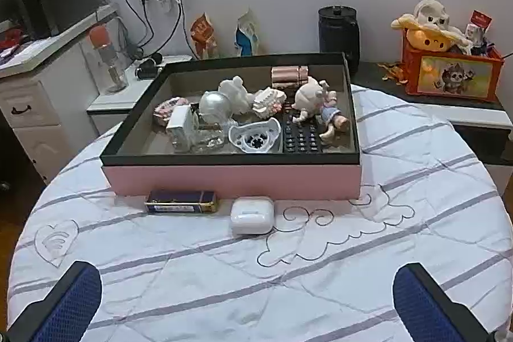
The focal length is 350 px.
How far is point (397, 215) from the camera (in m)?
0.318
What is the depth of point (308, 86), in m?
0.418
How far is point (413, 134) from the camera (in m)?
0.401
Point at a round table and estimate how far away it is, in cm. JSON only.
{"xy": [252, 317], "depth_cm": 26.7}
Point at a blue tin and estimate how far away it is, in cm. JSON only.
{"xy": [182, 202], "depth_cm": 36.5}
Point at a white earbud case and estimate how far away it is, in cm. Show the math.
Pixel: (252, 215)
Opposite edges: (230, 218), (274, 215)
Size in pixels = sqrt((274 - 230)^2 + (218 - 215)^2) = 44 px
True size: about 4.3 cm
Distance = focal length * true size / size in pixels = 350 * 4.3 / 44 = 34.2 cm
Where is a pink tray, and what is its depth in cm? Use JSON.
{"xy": [229, 182], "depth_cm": 35.9}
